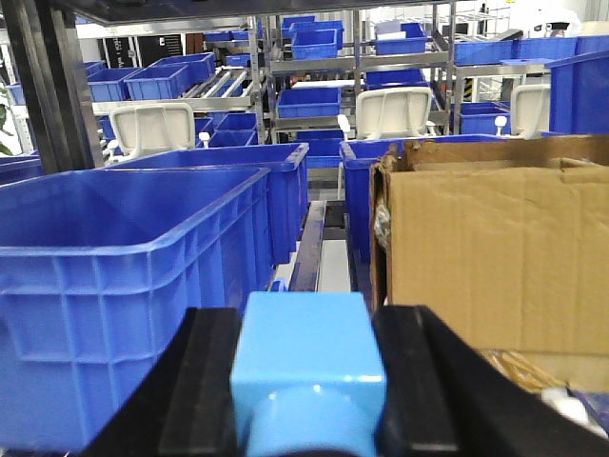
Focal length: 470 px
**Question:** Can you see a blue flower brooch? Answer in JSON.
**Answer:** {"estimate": false}

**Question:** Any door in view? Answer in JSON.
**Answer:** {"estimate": false}

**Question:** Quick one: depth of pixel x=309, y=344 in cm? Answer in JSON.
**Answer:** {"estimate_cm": 9.4}

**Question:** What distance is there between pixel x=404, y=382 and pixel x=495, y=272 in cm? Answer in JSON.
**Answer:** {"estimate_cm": 33.7}

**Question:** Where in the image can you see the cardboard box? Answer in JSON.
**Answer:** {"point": [495, 258]}

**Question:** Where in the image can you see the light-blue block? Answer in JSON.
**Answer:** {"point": [306, 382]}

